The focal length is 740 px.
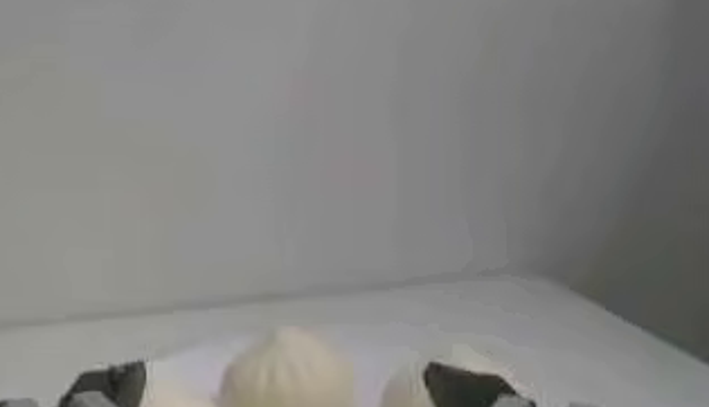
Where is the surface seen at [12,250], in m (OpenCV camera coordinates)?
(-0.313, 0.043, 0.638)

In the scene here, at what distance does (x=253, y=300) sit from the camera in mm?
690

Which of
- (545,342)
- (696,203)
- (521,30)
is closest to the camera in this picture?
(545,342)

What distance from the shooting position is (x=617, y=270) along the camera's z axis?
76.9cm

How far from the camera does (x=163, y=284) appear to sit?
0.672m

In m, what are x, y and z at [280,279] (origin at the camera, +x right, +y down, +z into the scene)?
(-0.072, 0.072, 0.695)

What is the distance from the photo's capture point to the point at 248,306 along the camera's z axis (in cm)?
67.0

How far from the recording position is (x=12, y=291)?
643mm

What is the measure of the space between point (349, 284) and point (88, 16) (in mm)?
343

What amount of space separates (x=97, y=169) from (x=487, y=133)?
363 mm

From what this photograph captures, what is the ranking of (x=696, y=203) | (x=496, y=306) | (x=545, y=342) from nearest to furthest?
(x=545, y=342) < (x=496, y=306) < (x=696, y=203)

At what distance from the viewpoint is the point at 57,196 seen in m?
0.639

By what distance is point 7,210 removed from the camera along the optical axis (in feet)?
2.070

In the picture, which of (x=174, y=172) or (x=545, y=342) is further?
(x=174, y=172)

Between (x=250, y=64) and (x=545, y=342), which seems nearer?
(x=545, y=342)

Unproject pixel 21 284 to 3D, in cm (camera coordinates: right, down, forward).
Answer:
(-30.7, 7.5, 64.4)

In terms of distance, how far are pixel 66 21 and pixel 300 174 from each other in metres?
0.250

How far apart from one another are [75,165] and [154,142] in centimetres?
7.4

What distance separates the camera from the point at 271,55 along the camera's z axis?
660 mm

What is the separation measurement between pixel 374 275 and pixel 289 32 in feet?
0.792

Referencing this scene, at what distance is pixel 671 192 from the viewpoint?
0.768 meters

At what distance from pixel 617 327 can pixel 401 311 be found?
0.550 ft

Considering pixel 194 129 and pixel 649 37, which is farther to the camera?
pixel 649 37
